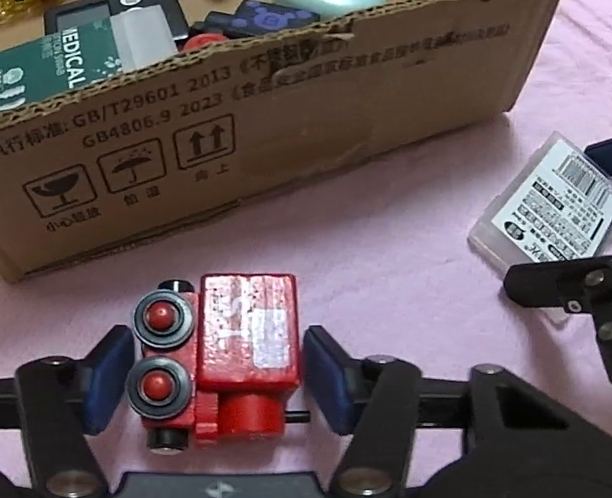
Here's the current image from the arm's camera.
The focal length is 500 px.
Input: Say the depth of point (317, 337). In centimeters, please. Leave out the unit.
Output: 13.7
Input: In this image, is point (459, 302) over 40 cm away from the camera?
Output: nope
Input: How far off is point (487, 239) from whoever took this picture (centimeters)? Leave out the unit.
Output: 18.9
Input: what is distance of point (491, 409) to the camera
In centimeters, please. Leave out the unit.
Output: 8.5
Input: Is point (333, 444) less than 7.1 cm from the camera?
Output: nope
